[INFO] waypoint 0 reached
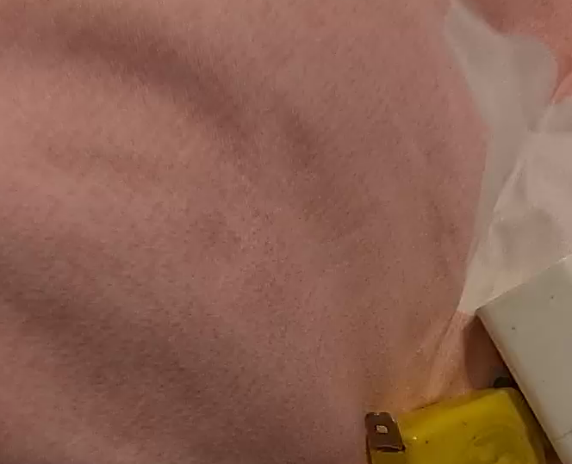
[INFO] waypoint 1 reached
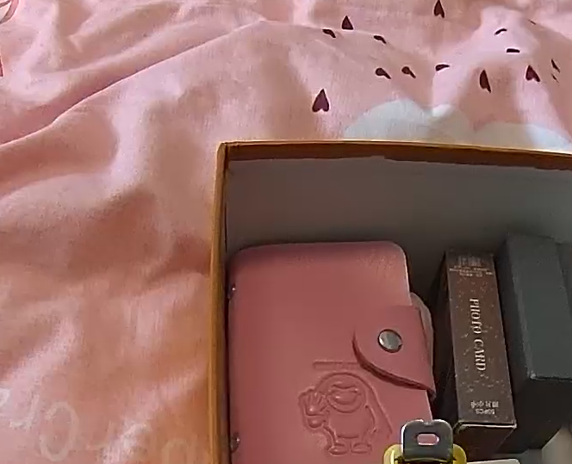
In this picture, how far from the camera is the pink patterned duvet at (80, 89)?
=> approx. 36.3 cm
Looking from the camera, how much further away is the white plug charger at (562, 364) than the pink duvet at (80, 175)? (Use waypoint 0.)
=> approx. 6.6 cm
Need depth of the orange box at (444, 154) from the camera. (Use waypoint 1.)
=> approx. 23.9 cm
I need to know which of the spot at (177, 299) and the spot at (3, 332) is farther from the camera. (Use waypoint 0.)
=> the spot at (177, 299)
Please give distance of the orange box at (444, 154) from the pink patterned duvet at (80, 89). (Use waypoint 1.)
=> approx. 22.7 cm
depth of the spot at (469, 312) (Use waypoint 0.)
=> approx. 18.1 cm
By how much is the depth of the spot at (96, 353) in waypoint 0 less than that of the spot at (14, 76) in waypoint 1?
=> 29.6 cm
